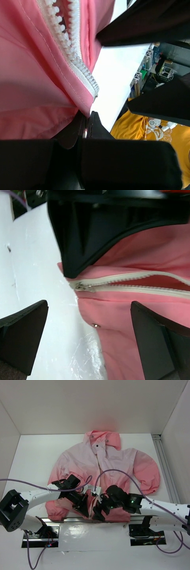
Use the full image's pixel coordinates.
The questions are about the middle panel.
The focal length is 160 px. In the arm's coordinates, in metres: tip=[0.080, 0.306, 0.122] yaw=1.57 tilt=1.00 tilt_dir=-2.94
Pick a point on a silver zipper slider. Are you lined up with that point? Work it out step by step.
Silver zipper slider: pixel (83, 286)
Going straight down, the gripper lands at: (100, 302)
Gap right in the picture ≈ -0.014 m
Gap up in the picture ≈ 0.019 m
Picture right, in the arm's axes = (cos(yaw), sin(yaw)) = (cos(1.57), sin(1.57)) = (0.001, 1.000)
Picture up, in the arm's axes = (-sin(yaw), cos(yaw)) = (-1.000, 0.001)
Move = gap right × picture right + gap up × picture up = -0.014 × (0.001, 1.000) + 0.019 × (-1.000, 0.001) = (-0.019, -0.014) m
Target = tip + move = (0.080, 0.306) + (-0.019, -0.014) = (0.061, 0.292) m
Length of the move = √((-0.019)² + (-0.014)²) = 0.024 m
Lined up (within 0.02 m)? 0.024 ≥ 0.02, so no
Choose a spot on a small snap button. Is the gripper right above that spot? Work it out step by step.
Small snap button: pixel (94, 325)
Going straight down, the gripper lands at: (100, 302)
Gap right in the picture ≈ -0.012 m
Gap up in the picture ≈ -0.030 m
Picture right, in the arm's axes = (cos(yaw), sin(yaw)) = (cos(1.57), sin(1.57)) = (0.001, 1.000)
Picture up, in the arm's axes = (-sin(yaw), cos(yaw)) = (-1.000, 0.001)
Move = gap right × picture right + gap up × picture up = -0.012 × (0.001, 1.000) + (-0.030) × (-1.000, 0.001) = (0.030, -0.012) m
Target = tip + move = (0.080, 0.306) + (0.030, -0.012) = (0.110, 0.294) m
Length of the move = √(0.030² + (-0.012)²) = 0.032 m
Lined up (within 0.02 m)? 0.032 ≥ 0.02, so no
